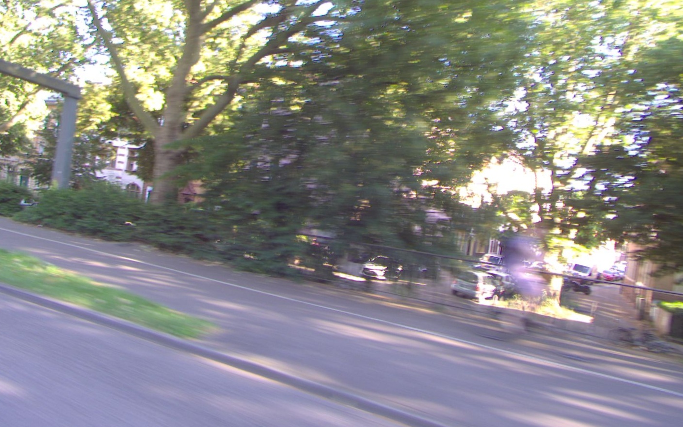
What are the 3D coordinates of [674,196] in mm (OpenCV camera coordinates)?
(10325, -495, 15349)

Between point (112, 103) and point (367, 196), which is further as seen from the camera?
point (112, 103)

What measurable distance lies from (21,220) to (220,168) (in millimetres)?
7572

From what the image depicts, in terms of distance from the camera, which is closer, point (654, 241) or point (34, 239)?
point (34, 239)

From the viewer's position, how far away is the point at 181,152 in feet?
43.6

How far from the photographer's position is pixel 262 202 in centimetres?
1108

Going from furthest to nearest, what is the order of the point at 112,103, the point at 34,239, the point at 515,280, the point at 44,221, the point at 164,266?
1. the point at 112,103
2. the point at 44,221
3. the point at 34,239
4. the point at 164,266
5. the point at 515,280

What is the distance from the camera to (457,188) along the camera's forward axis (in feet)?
32.7

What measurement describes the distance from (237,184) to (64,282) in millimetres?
5084

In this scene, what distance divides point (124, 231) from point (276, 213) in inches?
191

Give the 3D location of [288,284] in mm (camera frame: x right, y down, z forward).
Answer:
(-1123, 1433, 9981)

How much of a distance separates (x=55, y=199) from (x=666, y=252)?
69.9 ft

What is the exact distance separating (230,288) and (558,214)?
19.6 m

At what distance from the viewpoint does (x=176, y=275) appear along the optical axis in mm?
9126

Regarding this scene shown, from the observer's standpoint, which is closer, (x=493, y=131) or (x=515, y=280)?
(x=515, y=280)

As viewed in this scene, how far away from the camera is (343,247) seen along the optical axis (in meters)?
9.86

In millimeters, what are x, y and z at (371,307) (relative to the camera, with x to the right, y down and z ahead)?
(538, 1631, 8551)

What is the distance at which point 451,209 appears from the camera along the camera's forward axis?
1040 cm

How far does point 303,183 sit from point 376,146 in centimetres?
190

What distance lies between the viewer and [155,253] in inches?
477

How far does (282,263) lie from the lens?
35.4 ft

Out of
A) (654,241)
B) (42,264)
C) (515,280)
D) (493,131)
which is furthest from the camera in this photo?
(654,241)

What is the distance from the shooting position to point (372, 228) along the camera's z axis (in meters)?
9.79
